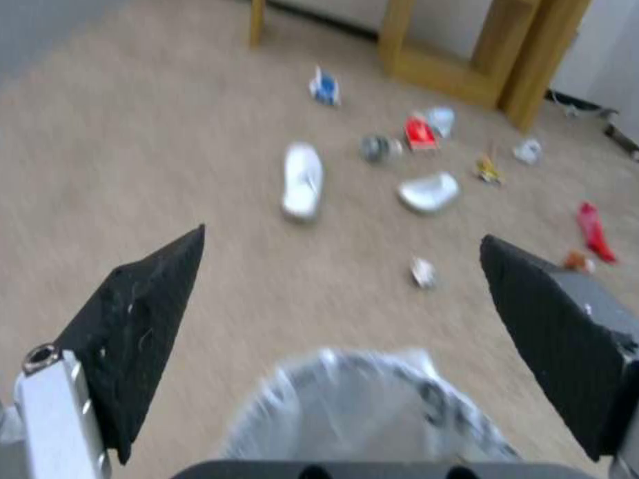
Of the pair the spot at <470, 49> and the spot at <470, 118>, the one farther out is the spot at <470, 49>.
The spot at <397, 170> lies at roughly 3.6 ft from the camera.
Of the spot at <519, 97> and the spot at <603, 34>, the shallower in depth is the spot at <519, 97>.
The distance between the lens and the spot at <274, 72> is 4.4 ft.
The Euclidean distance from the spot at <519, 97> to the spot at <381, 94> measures 2.4 ft.
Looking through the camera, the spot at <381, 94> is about 4.8 ft away.
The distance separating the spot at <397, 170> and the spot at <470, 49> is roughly 4.5 ft.
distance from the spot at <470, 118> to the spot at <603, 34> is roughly 4.1 ft
